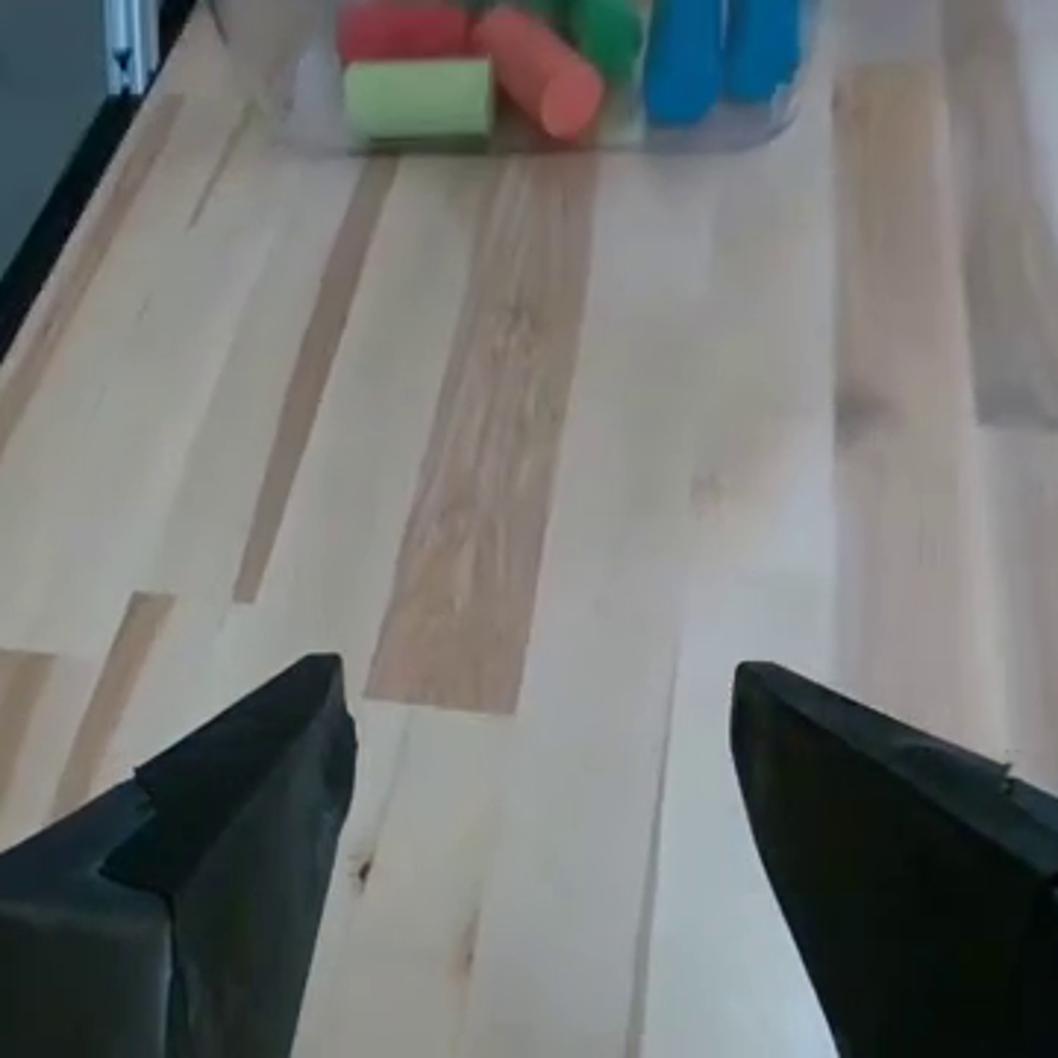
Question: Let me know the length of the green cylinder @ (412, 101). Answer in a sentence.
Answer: That's around 6.3cm.

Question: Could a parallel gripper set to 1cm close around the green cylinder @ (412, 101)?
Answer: no

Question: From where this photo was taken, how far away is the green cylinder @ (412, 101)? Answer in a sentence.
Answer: The green cylinder @ (412, 101) sits about 39.2cm away.

